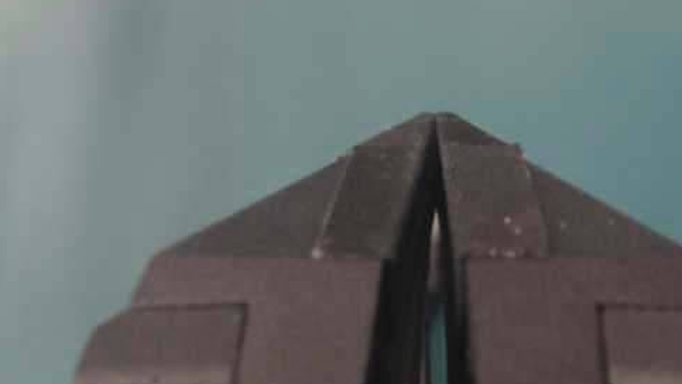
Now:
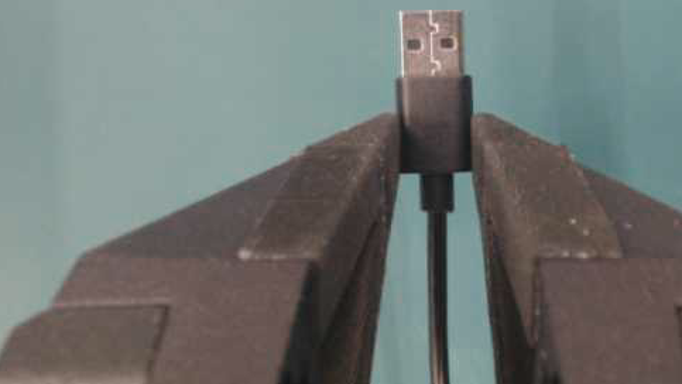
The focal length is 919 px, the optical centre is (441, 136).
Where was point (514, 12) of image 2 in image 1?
out of view
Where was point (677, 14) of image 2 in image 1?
out of view
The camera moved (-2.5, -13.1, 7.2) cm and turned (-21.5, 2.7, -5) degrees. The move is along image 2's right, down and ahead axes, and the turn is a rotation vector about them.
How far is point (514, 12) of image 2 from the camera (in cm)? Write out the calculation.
Match in image 1: out of view, so can't triangulate
Depth ≈ 19.7 cm
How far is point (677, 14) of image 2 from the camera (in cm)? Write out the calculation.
Match in image 1: out of view, so can't triangulate
Depth ≈ 19.5 cm
